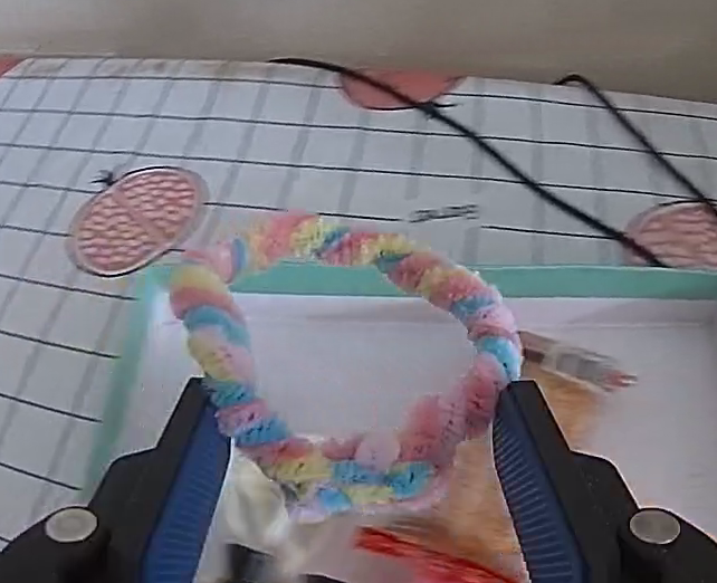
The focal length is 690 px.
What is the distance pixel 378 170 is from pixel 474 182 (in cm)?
4.6

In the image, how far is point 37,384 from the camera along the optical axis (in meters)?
0.27

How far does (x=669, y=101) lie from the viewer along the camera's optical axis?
1.112 ft

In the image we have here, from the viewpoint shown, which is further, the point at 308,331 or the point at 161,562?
the point at 308,331

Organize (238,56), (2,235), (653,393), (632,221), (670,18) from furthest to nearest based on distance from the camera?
1. (238,56)
2. (670,18)
3. (2,235)
4. (632,221)
5. (653,393)

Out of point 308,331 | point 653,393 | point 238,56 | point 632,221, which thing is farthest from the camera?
point 238,56

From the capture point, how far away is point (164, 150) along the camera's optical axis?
1.138 ft

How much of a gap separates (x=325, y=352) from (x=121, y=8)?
0.34 meters

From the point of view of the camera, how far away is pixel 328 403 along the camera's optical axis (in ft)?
0.83

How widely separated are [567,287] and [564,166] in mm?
94

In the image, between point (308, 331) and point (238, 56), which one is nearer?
point (308, 331)

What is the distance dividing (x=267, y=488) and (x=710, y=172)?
0.857 ft

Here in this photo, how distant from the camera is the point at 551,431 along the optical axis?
0.11 meters

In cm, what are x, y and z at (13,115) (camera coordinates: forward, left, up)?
(37.7, 21.4, 10.4)

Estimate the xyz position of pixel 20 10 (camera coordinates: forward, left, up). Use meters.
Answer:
(0.468, 0.272, 0.218)

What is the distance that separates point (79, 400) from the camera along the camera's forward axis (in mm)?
262

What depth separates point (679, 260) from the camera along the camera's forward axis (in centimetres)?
28.1

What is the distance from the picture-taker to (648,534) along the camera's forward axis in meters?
0.08

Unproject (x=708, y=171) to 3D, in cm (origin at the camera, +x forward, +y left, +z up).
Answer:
(30.8, -17.5, 5.6)

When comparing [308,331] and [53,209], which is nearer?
[308,331]

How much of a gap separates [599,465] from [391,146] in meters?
0.26

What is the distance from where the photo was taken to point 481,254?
0.956 feet

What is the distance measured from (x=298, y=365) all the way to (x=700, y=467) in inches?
6.16
